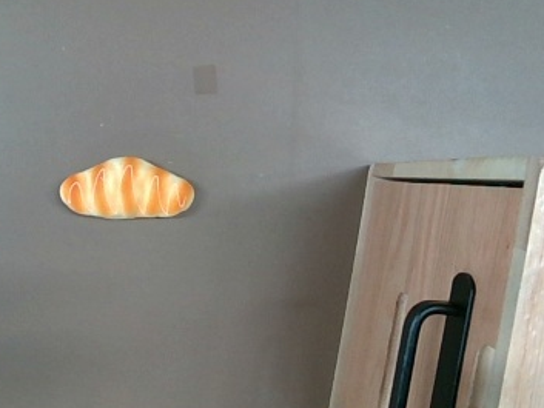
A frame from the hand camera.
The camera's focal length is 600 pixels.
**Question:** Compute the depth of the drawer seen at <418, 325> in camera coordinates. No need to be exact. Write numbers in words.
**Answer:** thirty-nine centimetres

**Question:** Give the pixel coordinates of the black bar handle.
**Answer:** <433, 371>

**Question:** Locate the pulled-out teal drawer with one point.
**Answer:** no pulled-out teal drawer in this image

